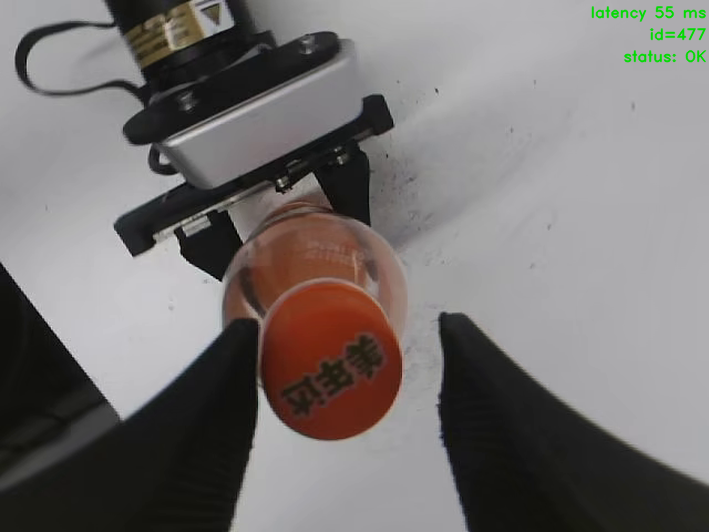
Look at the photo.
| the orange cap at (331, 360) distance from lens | 110 mm |
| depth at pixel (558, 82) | 343 mm |
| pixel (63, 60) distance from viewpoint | 319 mm |
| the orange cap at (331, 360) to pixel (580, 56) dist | 308 mm |
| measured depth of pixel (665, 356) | 369 mm |
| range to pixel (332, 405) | 110 mm |
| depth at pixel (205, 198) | 253 mm |
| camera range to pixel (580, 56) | 342 mm |
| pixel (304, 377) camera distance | 110 mm |
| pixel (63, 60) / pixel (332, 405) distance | 301 mm |
